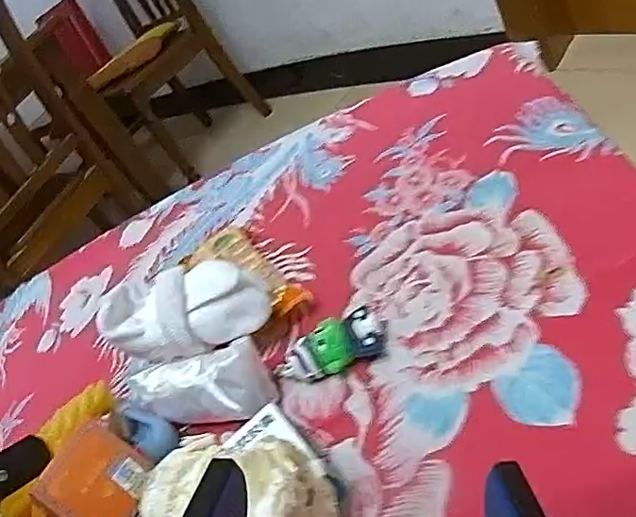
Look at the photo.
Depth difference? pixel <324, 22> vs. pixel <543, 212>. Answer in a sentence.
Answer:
Along the depth axis, pixel <324, 22> lies beyond pixel <543, 212> by 142.2 cm.
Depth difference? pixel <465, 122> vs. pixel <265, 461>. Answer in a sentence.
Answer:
Along the depth axis, pixel <465, 122> lies beyond pixel <265, 461> by 18.1 cm.
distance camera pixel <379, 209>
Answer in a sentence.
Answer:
From the lens, pixel <379, 209> is about 33.8 cm away.
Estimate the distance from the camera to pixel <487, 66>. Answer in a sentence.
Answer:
The estimated depth of pixel <487, 66> from the camera is 41.1 cm.
